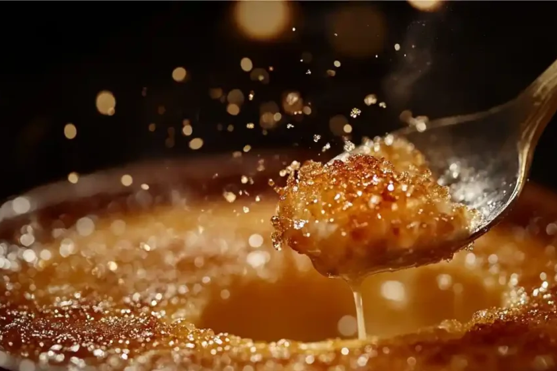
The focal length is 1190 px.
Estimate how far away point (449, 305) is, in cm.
20.3
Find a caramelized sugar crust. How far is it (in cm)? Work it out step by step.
Location: (369, 213)
Edge pixels: (276, 213), (475, 213)
Span in pixels = 475 - 276 = 199 px
Real span: about 2.9 cm
Distance = focal length * real span / span in pixels = 1190 * 2.9 / 199 = 17.3 cm
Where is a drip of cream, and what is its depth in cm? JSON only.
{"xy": [359, 308], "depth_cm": 18.5}
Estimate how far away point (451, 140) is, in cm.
21.1
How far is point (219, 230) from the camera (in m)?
0.216
